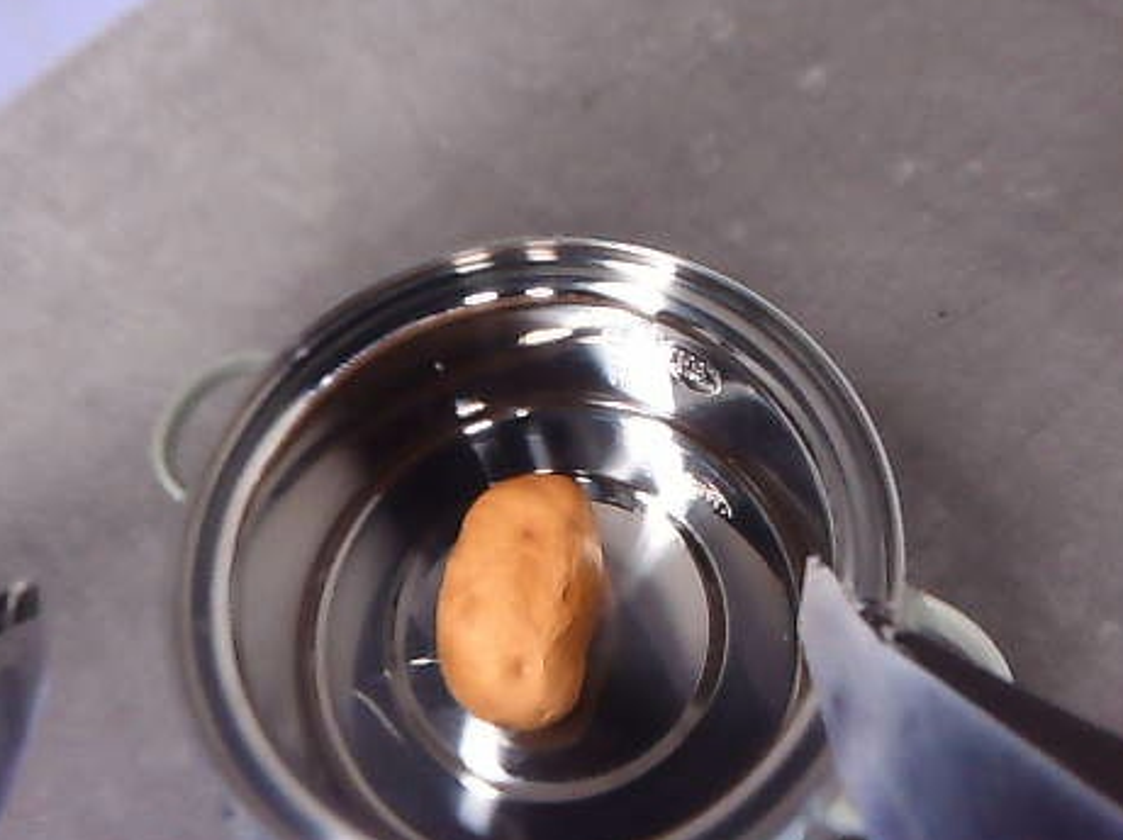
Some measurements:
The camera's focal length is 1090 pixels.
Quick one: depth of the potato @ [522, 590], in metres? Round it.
Close to 0.38 metres.
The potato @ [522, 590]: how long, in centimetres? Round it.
I'd guess 9 centimetres.
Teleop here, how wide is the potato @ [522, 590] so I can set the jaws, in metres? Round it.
Best guess: 0.05 metres.
